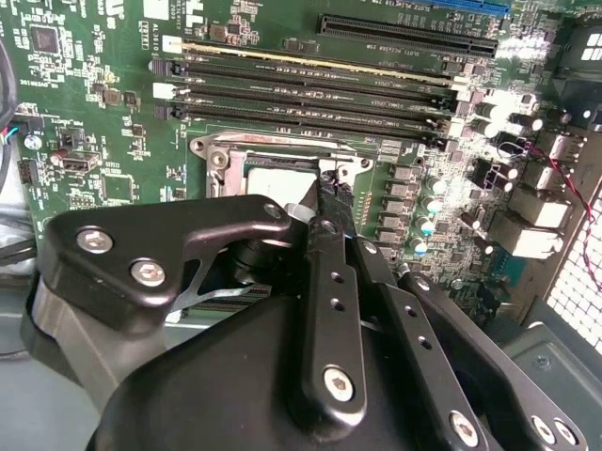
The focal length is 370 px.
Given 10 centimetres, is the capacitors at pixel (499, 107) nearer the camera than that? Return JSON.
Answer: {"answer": false}
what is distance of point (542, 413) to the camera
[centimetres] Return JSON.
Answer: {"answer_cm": 8.1}
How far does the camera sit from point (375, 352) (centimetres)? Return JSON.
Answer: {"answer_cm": 8.4}
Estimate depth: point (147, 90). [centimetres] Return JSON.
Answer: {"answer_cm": 19.0}
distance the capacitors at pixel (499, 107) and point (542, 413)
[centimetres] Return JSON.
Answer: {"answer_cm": 16.8}
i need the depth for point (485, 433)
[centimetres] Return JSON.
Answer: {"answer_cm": 6.9}
